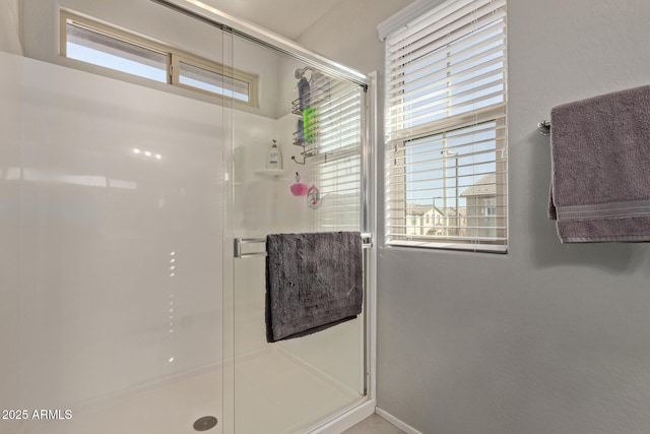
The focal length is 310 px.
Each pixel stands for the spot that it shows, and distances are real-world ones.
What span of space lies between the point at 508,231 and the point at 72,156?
219cm

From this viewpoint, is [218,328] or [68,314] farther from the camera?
[218,328]

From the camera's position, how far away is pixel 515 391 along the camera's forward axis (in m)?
1.21

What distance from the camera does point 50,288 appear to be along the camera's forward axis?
1.65m

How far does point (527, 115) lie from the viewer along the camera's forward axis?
118 cm

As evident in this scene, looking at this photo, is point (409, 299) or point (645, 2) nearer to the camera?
point (645, 2)

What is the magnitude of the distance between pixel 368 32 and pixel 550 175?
130cm

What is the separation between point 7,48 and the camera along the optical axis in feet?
4.05

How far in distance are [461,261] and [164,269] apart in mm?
1750

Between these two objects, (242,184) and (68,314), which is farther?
(68,314)

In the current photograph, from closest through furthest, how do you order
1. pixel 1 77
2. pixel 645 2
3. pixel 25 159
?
pixel 645 2
pixel 1 77
pixel 25 159

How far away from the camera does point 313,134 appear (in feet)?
5.27

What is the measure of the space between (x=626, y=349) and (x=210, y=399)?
1.99m

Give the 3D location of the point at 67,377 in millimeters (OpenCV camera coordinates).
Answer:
(-1398, 871, 1691)

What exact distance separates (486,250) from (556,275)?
252 millimetres

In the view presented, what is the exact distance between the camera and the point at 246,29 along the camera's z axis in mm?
1295

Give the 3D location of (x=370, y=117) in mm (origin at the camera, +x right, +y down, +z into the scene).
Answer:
(254, -559, 1749)

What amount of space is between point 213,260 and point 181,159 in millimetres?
721

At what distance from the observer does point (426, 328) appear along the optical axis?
1.50 m

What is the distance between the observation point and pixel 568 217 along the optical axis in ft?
3.22

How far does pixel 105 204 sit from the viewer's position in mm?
1799

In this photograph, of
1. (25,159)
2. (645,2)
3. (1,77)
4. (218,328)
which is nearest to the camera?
(645,2)

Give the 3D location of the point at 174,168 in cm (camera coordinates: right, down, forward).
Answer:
(-98, -32, 202)
